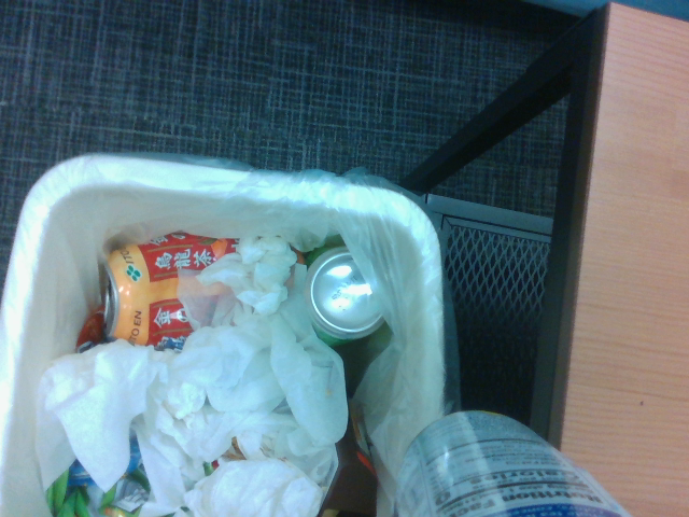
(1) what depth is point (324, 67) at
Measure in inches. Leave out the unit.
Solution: 32
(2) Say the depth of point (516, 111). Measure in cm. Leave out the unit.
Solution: 42
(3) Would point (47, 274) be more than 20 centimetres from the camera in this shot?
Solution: yes
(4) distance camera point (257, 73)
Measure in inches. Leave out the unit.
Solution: 31
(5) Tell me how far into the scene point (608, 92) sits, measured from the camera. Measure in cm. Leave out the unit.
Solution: 31
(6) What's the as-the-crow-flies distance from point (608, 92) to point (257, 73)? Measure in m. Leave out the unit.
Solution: 0.55
